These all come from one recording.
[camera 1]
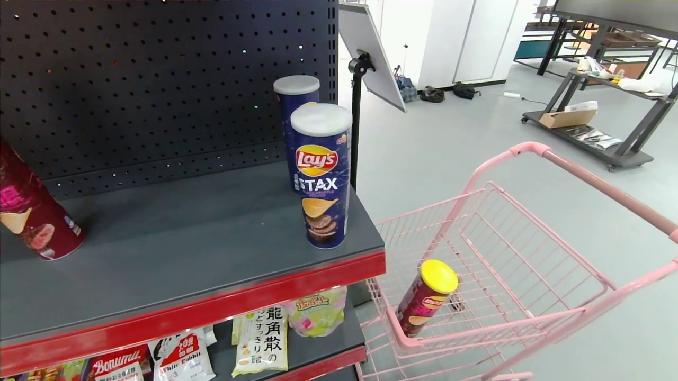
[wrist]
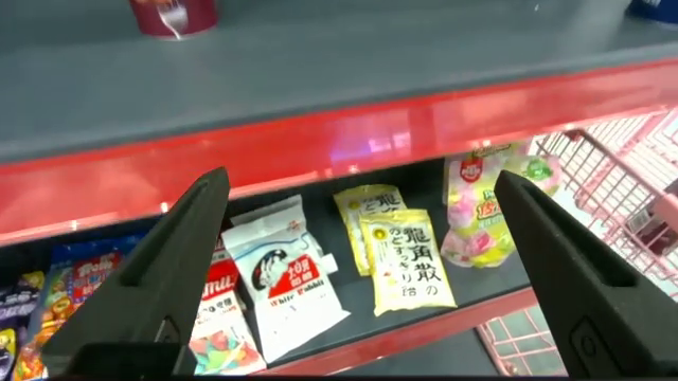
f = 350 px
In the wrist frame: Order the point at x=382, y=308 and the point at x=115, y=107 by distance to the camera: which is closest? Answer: the point at x=115, y=107
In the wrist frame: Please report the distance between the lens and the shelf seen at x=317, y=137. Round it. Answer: about 20 centimeters
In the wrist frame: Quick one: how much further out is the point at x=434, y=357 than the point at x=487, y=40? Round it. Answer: about 61 centimeters
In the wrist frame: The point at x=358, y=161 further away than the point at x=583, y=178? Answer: no
